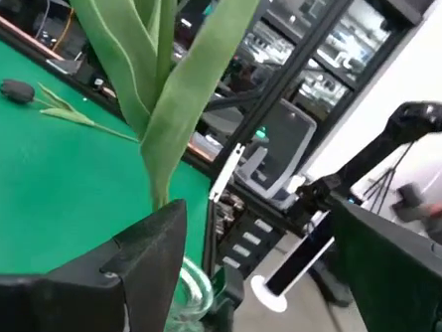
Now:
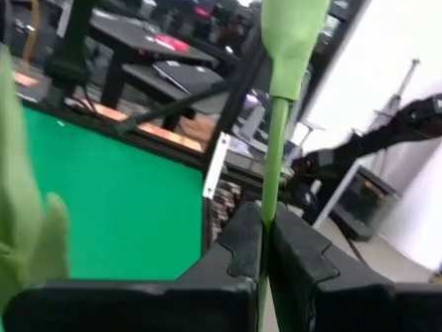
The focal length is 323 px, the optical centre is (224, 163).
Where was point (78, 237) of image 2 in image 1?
[91, 190]
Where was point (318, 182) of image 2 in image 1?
[320, 213]
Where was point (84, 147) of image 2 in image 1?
[105, 124]
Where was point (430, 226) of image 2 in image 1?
hidden
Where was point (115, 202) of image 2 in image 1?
[128, 175]
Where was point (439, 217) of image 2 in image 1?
hidden
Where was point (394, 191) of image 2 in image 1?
hidden
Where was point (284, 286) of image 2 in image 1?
on the gripper
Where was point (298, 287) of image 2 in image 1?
on the gripper
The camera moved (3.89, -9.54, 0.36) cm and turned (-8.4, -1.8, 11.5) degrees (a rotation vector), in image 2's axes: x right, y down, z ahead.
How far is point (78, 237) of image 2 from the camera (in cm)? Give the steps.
In image 1: (91, 190)
Lens distortion: small
Without the rotation = (91, 190) rotated by (8.4, 1.8, -11.5) degrees = (107, 167)
Disparity in y = 167 - 237 = -70 px
Pixels from centre = 167 - 163 = 4 px
Depth = (focal length · move down - pixels from centre · move ahead) / disparity = (323 · (-9.54) - 4 · 0.36) / (-70) = (-3081.42 - 1.44) / (-70) = -3082.86 / (-70) = 44.0 cm
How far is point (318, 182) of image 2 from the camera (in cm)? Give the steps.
In image 1: (320, 213)
Lens distortion: small
Without the rotation = (320, 213) rotated by (8.4, 1.8, -11.5) degrees = (334, 145)
Disparity in y = 145 - 182 = -37 px
Pixels from centre = 145 - 163 = -18 px
Depth = (focal length · move down - pixels from centre · move ahead) / disparity = (323 · (-9.54) - (-18) · 0.36) / (-37) = (-3081.42 - (-6.48)) / (-37) = -3074.94 / (-37) = 83.1 cm
